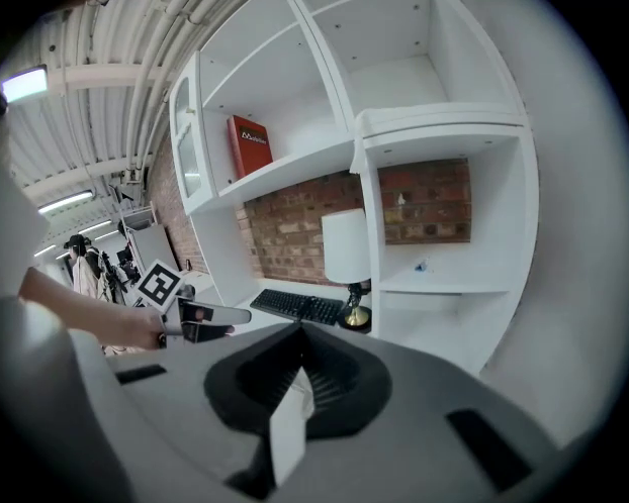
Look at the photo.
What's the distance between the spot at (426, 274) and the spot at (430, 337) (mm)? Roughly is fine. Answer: Approximately 257 millimeters.
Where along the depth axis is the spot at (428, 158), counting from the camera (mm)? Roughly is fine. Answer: Somewhere near 294 millimeters.
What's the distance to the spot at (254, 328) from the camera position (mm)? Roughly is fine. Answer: 562 millimeters from the camera.
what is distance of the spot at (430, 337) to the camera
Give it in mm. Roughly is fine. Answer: 354 millimeters or so.
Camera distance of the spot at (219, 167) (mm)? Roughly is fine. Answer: About 395 millimeters from the camera.
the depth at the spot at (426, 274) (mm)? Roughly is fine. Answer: It's about 260 millimeters away.
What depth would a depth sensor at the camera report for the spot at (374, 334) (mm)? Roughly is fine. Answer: Looks like 313 millimeters.
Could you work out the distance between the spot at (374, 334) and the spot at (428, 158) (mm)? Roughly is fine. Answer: Best guess: 441 millimeters.
